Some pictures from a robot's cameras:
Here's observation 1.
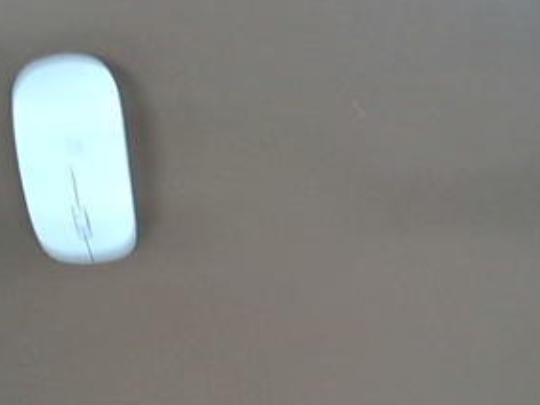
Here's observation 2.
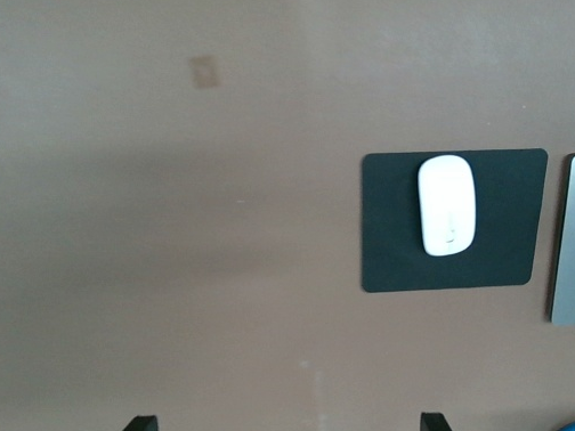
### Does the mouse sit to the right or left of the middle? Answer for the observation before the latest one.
left

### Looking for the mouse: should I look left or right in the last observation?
right

